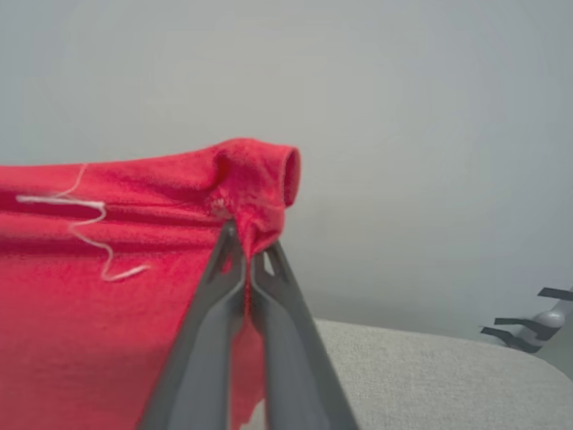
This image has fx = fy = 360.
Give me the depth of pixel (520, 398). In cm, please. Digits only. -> 38.4
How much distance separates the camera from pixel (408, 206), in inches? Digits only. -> 20.1
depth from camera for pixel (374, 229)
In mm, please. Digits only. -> 542
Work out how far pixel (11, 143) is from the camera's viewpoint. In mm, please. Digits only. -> 464
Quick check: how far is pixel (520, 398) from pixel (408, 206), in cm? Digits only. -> 23.9
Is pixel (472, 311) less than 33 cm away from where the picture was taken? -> No.
